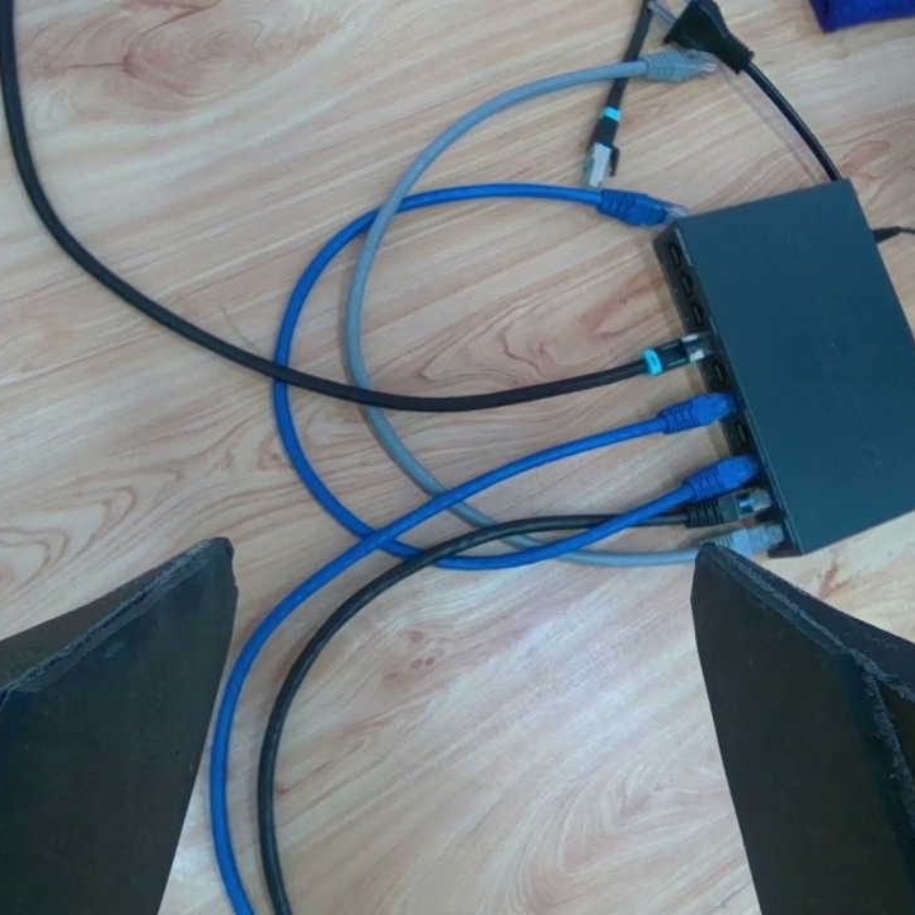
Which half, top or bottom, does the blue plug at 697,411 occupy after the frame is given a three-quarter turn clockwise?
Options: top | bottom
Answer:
top
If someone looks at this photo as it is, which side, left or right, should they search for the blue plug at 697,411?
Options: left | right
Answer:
right
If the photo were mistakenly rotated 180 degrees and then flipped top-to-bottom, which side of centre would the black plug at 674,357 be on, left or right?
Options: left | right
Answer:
left
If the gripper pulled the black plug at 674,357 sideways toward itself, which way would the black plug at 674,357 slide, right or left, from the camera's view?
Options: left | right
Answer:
left
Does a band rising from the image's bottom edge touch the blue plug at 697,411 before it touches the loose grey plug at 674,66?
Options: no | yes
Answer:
yes
